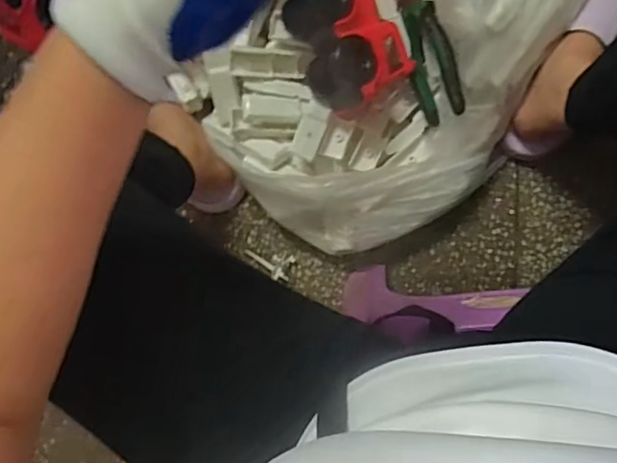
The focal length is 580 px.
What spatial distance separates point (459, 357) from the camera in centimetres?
32.8

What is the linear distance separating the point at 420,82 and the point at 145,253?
38.2 centimetres

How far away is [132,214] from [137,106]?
162 millimetres

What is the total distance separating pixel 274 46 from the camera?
693mm

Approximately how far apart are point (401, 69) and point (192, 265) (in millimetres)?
338

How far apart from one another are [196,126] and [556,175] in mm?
445

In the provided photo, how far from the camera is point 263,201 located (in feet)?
2.416

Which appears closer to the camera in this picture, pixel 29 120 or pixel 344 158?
pixel 29 120

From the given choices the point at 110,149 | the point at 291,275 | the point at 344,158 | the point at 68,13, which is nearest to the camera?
the point at 68,13

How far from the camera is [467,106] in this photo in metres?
0.632

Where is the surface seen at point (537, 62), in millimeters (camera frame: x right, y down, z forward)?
(250, -184, 612)

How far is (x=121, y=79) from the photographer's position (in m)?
0.257

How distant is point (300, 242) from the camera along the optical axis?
30.51 inches

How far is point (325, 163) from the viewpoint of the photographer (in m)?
0.701

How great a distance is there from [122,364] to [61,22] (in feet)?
0.810

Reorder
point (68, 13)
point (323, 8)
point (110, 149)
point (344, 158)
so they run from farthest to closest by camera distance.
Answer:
1. point (344, 158)
2. point (323, 8)
3. point (110, 149)
4. point (68, 13)

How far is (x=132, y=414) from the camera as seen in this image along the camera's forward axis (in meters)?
0.406

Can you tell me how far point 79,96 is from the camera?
9.96 inches

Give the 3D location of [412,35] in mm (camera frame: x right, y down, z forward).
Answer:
(119, -224, 654)

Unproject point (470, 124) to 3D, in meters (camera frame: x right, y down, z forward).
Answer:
(0.183, -0.121, 0.639)

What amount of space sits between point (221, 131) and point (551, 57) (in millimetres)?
390

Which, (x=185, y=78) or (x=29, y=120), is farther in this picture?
(x=185, y=78)

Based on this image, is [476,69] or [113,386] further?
[476,69]
